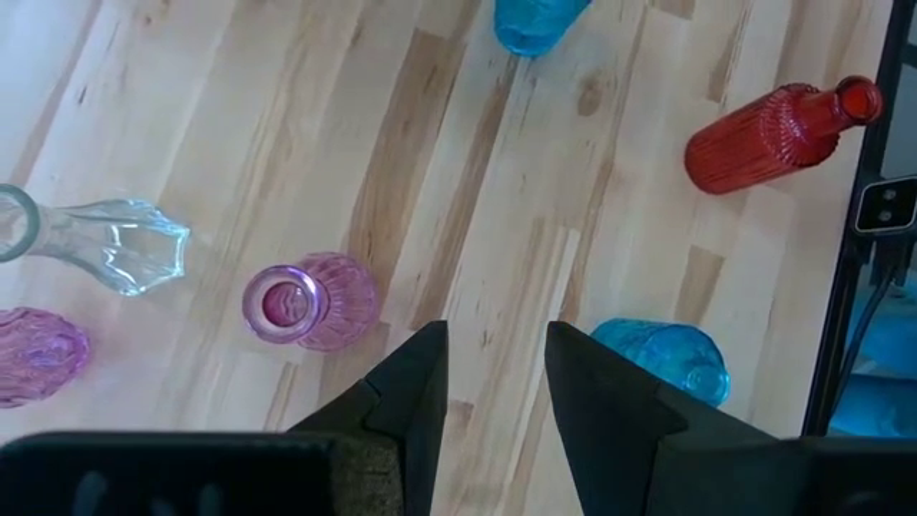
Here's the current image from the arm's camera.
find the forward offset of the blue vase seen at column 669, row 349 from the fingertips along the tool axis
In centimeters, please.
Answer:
Close to 15.1 centimeters.
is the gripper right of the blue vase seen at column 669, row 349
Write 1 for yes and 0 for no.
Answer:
0
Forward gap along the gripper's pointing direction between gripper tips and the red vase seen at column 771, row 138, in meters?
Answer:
About 0.215 meters, forward only.
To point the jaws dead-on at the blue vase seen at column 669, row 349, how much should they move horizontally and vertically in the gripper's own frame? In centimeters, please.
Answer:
It's 11.6 centimeters right and 9.1 centimeters down in the gripper's frame.
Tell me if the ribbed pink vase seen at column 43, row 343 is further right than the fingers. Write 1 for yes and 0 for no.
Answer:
0
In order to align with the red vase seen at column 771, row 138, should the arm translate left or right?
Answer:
Pretty sure it's right.
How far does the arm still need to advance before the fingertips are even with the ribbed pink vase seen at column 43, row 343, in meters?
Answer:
0.148 meters along the approach axis.
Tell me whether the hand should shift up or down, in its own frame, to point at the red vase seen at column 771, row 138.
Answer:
To aim directly at the red vase seen at column 771, row 138, the end effector must shift, in its own frame, up.
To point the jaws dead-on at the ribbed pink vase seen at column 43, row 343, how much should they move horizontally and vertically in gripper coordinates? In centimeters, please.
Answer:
It's 26.5 centimeters left and 8.7 centimeters down.
